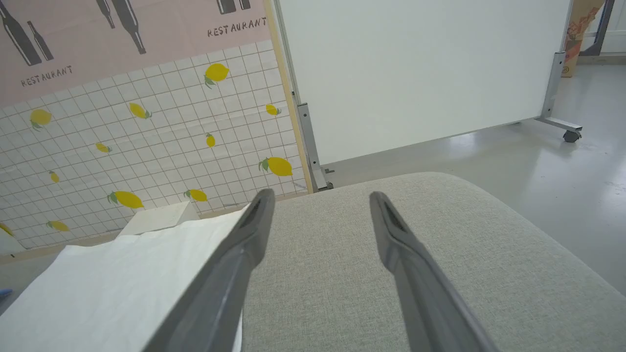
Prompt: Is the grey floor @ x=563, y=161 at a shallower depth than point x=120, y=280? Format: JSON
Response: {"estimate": false}

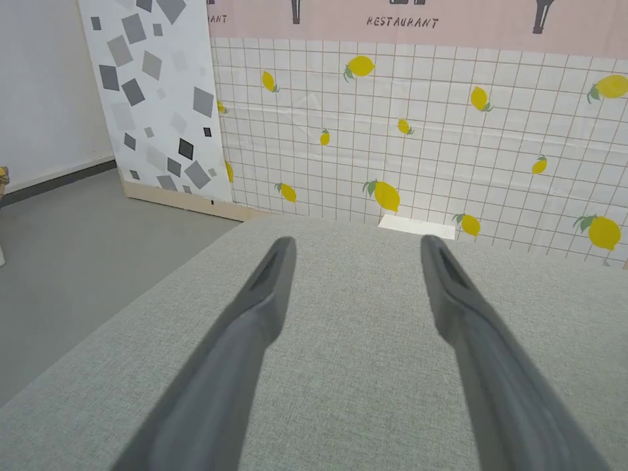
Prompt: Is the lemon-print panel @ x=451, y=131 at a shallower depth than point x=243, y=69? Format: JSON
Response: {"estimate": true}

